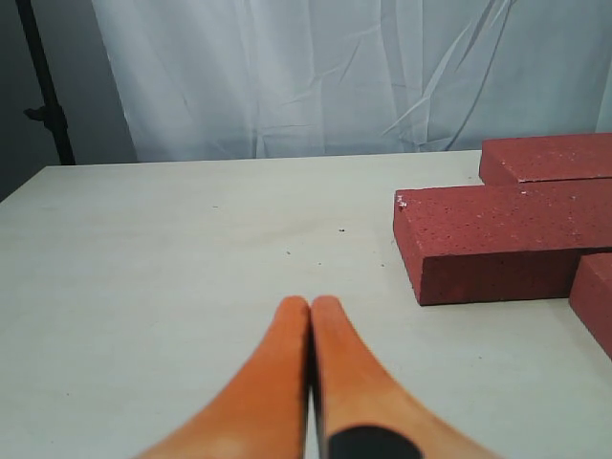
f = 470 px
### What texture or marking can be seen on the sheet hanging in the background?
The sheet has creases and wrinkles running across it.

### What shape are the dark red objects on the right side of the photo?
Rectangular blocks

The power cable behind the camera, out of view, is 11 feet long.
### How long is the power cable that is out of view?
The power cable is 11 feet long.

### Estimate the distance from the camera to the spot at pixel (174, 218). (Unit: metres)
0.556 meters

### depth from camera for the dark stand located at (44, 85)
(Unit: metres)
0.668 meters

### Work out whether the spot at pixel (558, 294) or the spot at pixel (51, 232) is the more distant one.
The spot at pixel (51, 232)

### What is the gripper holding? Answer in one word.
Nothing

